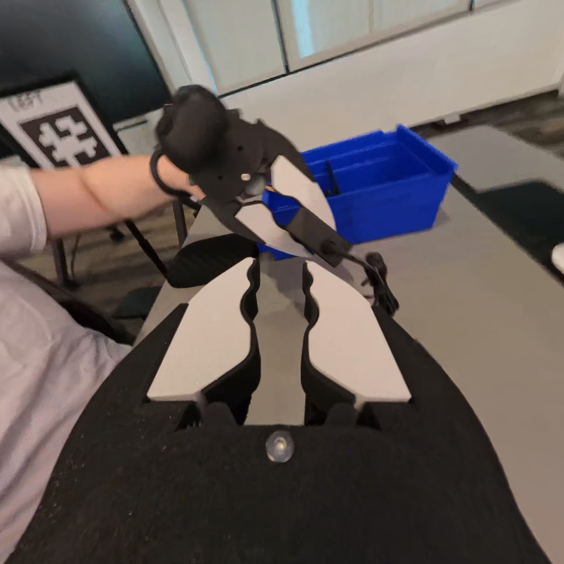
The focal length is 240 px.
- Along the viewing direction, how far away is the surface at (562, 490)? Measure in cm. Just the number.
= 17.3
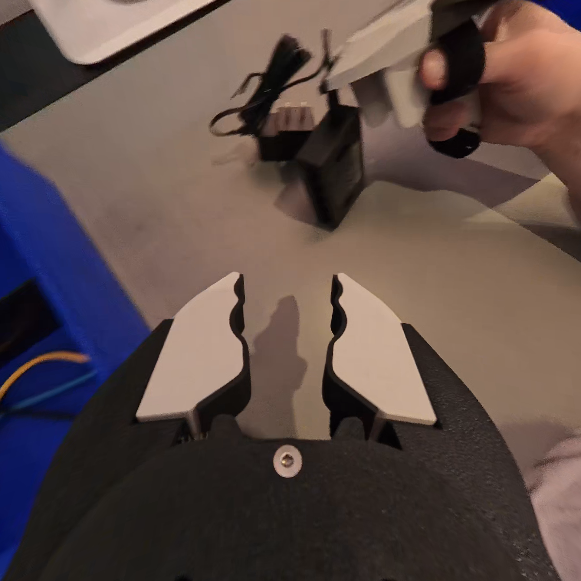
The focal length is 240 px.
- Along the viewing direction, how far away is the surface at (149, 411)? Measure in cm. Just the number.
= 6.2
